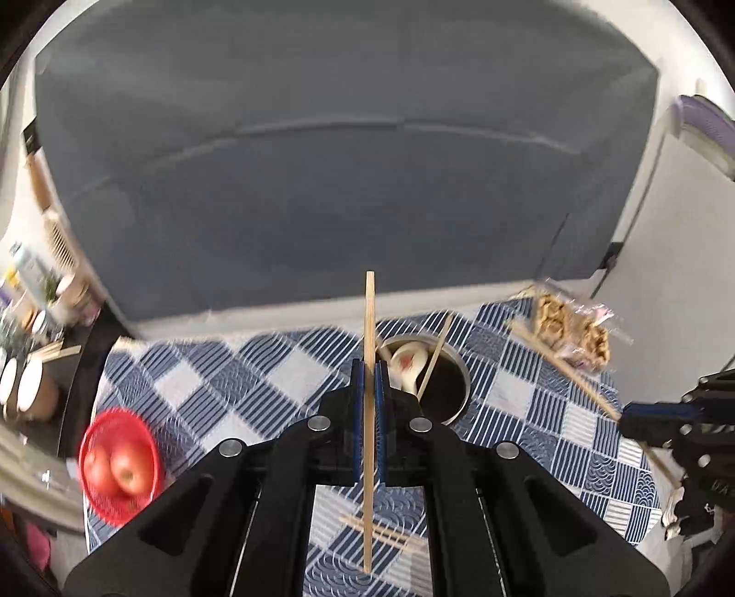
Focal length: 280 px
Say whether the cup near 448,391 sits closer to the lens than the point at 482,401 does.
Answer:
Yes
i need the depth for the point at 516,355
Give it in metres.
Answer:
Relative to the camera, the point at 516,355 sits at a depth of 0.444 m.
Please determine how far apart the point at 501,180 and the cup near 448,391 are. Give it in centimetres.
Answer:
The actual distance between the point at 501,180 and the cup near 448,391 is close to 32.8 cm.
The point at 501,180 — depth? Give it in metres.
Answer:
The point at 501,180 sits 0.378 m from the camera.
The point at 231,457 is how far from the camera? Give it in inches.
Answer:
The distance between the lens and the point at 231,457 is 2.4 in.
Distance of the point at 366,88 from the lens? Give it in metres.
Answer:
The distance from the camera to the point at 366,88 is 0.268 m.
